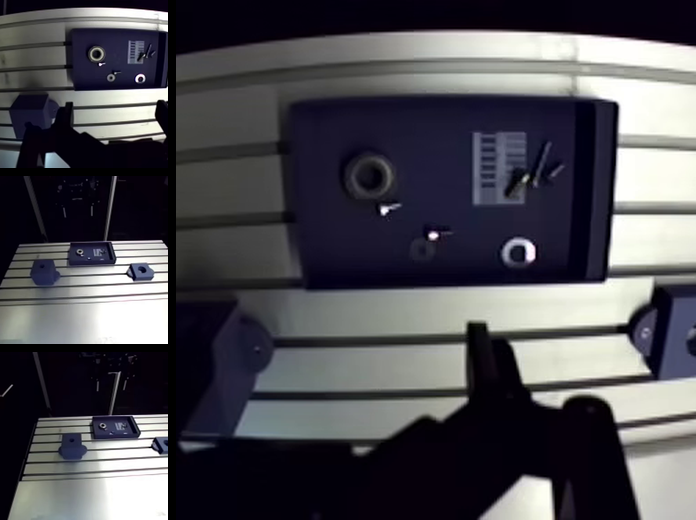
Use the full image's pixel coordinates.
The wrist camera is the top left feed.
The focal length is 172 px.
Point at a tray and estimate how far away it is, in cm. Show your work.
Location: (120, 37)
Opposite edges: (119, 28), (119, 89)
Size in pixels = 89 − 28 = 61 px
Actual size ≈ 13.2 cm
Depth = focal length × actual size / size in pixels = 172 × 13.2 / 61 = 37.2 cm
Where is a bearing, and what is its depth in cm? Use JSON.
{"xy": [96, 54], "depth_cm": 34.8}
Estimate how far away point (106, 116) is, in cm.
41.5
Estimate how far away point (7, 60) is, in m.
0.352
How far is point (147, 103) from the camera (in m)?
0.411
